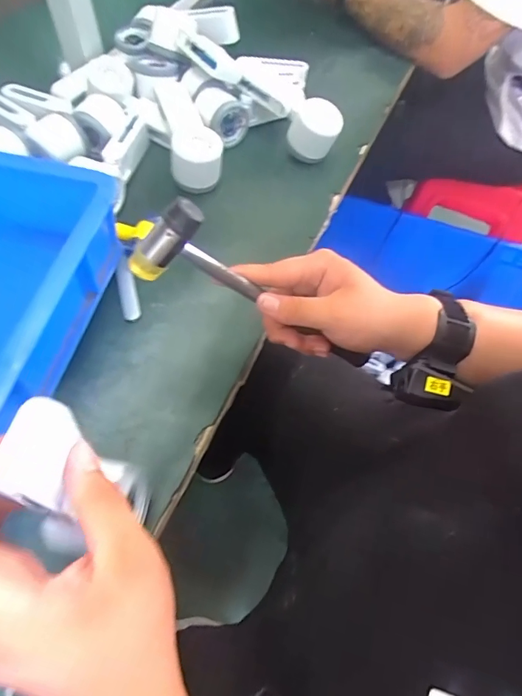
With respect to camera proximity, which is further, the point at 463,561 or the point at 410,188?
the point at 410,188

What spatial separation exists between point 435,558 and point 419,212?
1.052 metres

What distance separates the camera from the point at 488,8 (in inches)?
24.85

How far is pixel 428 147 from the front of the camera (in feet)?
3.534

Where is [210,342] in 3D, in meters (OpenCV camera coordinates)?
(-0.051, -0.005, 0.427)

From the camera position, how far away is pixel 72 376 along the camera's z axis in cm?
39.5

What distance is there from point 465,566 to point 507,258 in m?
1.026

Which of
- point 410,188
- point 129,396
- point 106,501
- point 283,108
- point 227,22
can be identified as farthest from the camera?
point 410,188

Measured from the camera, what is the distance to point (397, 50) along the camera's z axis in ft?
2.412

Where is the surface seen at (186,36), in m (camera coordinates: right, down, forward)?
(-0.092, -0.386, 0.531)

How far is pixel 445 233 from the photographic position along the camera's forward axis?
106.6cm

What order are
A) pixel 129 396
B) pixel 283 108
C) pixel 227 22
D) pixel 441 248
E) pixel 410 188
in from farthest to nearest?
pixel 410 188 → pixel 441 248 → pixel 227 22 → pixel 283 108 → pixel 129 396

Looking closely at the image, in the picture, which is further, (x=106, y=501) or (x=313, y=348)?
(x=313, y=348)

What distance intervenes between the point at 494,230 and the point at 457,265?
0.122 metres

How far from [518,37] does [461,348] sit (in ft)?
2.311

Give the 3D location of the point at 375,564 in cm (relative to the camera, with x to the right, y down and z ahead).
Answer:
(8.0, 15.1, 29.9)

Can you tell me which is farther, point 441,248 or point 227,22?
point 441,248

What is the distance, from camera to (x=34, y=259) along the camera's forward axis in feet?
1.402

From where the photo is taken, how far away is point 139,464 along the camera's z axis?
354 millimetres

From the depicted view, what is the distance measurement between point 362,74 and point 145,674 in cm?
90.8

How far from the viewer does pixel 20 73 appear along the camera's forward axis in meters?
1.191

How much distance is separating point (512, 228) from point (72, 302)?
1.076 meters

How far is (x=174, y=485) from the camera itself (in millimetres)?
352
